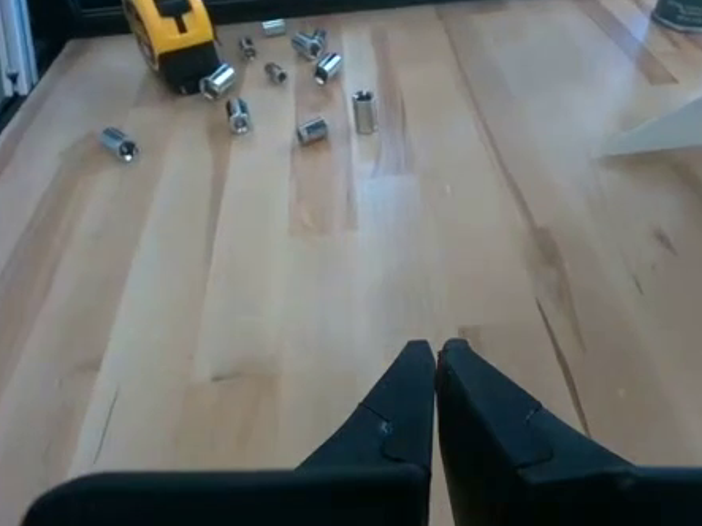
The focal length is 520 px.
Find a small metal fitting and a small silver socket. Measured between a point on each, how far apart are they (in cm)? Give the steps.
Small metal fitting: at (119, 144), depth ≈ 36.4 cm
Small silver socket: at (214, 84), depth ≈ 41.3 cm
Offset in the image plane ≈ 7.8 cm
Depth offset = 41.3 - 36.4 = 4.9 cm
Total distance = √(offset in the image plane² + depth offset²) = √(7.8² + 4.9²) = 9.2 cm
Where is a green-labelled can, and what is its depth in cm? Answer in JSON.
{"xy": [680, 18], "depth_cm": 46.1}
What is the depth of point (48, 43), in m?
0.497
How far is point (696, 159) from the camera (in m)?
0.342
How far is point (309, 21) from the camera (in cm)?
51.9
